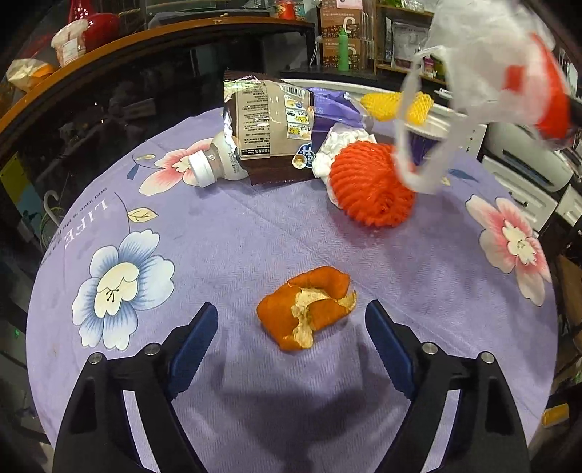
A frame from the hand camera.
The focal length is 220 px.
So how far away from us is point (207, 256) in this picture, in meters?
0.180 meters

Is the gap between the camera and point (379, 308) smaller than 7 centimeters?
no

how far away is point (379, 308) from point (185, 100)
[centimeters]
162.3 centimeters

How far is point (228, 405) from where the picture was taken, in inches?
4.2 inches

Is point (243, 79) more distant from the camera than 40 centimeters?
no

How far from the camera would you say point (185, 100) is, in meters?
1.141 meters

